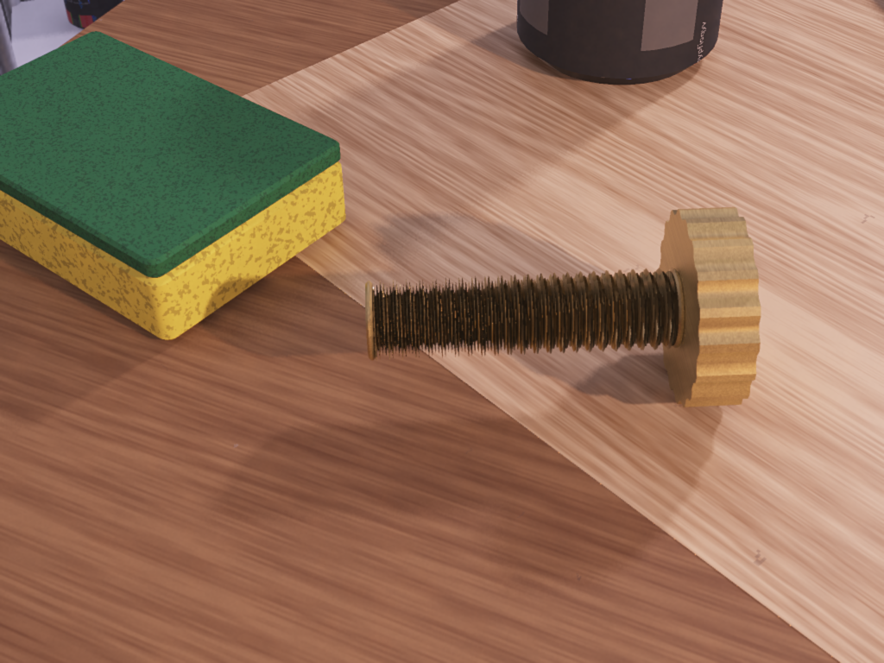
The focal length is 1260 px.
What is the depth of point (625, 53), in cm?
41.4
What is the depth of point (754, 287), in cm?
28.2
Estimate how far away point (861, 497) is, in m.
0.290
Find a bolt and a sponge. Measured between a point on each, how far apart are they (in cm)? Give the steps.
Bolt: pixel (607, 311), depth ≈ 29.8 cm
Sponge: pixel (155, 181), depth ≈ 34.1 cm
Offset in the image plane ≈ 12.2 cm
Depth offset = 34.1 − 29.8 = 4.3 cm
Total distance = √(offset in the image plane² + depth offset²) = √(12.2² + 4.3²) = 12.9 cm
